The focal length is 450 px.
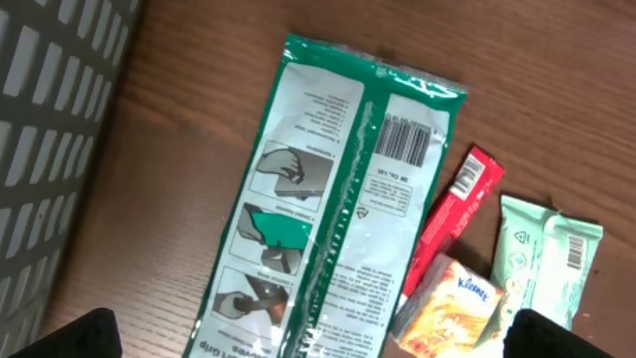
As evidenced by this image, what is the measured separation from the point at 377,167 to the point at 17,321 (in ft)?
0.784

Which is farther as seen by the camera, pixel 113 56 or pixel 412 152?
pixel 412 152

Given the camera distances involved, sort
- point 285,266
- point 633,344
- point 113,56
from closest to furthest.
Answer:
point 113,56
point 285,266
point 633,344

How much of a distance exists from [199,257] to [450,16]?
26.6 centimetres

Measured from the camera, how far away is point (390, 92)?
0.331m

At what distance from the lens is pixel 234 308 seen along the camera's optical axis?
1.051 feet

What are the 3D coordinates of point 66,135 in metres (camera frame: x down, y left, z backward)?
(-0.022, 0.130, -0.229)

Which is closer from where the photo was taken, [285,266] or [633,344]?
[285,266]

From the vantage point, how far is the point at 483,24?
1.164 ft

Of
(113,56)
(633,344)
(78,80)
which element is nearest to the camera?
(78,80)

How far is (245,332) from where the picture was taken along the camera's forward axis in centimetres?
32.0

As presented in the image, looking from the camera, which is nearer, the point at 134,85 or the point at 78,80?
the point at 78,80

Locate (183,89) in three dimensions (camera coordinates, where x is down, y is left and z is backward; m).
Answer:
(-0.066, 0.100, -0.331)

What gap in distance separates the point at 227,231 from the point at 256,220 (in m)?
0.023

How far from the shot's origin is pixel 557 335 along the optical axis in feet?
0.258

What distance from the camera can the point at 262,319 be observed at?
0.320 meters

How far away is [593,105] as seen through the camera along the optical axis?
364mm

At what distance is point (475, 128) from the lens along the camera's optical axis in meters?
0.354

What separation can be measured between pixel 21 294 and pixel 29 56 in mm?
137

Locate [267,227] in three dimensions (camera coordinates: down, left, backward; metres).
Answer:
(0.034, 0.036, -0.321)

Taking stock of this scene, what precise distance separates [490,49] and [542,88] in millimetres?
52

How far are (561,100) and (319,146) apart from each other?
20.1 cm

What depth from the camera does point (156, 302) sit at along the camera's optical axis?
331 millimetres
